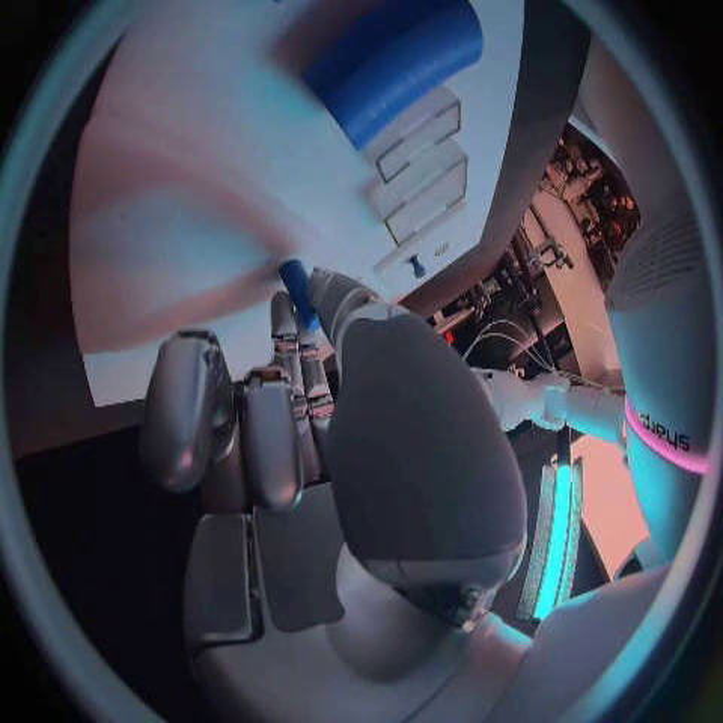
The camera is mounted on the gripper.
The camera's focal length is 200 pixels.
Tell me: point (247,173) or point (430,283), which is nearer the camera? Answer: Point (247,173).
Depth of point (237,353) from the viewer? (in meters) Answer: ~0.198 metres.
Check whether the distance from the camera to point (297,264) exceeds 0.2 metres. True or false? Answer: False.
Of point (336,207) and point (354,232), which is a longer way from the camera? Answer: Point (354,232).
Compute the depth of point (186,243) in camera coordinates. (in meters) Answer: ~0.073 metres.
